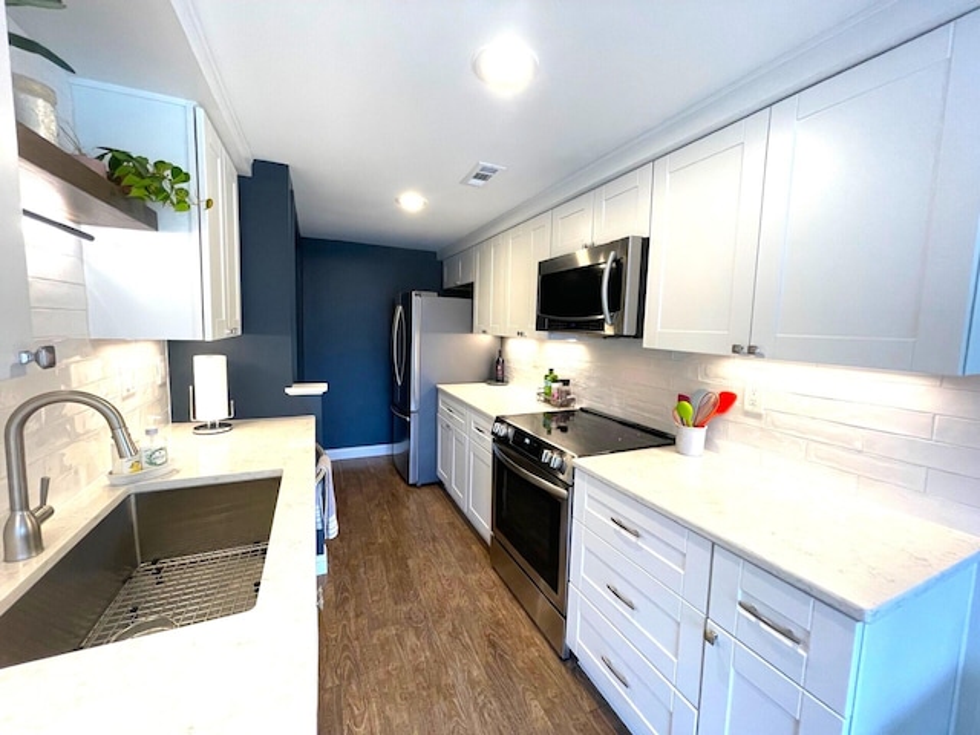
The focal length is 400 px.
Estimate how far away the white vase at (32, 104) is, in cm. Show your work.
Endpoints: (13, 73), (56, 144)
Real size ≈ 18.0 cm
Size in the image = sqrt((56 - 13)^2 + (144 - 73)^2) = 83 px
Depth = focal length * real size / size in the image = 400 * 18.0 / 83 = 86.7 cm
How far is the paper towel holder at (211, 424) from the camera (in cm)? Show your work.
Endpoints: (193, 385), (193, 433)
Real size ≈ 23.7 cm
Size in the image = 433 - 385 = 48 px
Depth = focal length * real size / size in the image = 400 * 23.7 / 48 = 197.5 cm
